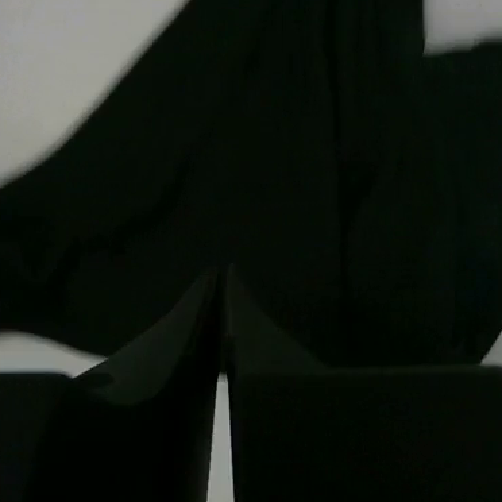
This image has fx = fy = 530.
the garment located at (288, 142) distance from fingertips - 137 mm
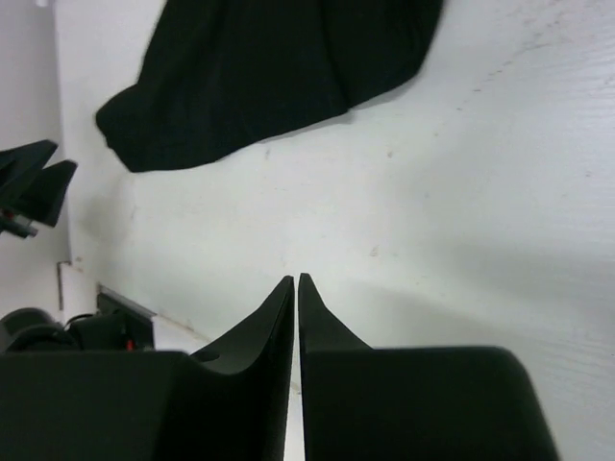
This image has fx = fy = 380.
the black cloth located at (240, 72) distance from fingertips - 211 mm
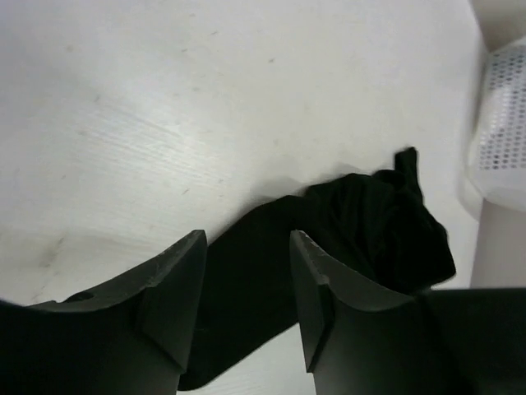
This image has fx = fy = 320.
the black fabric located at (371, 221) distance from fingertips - 233 mm
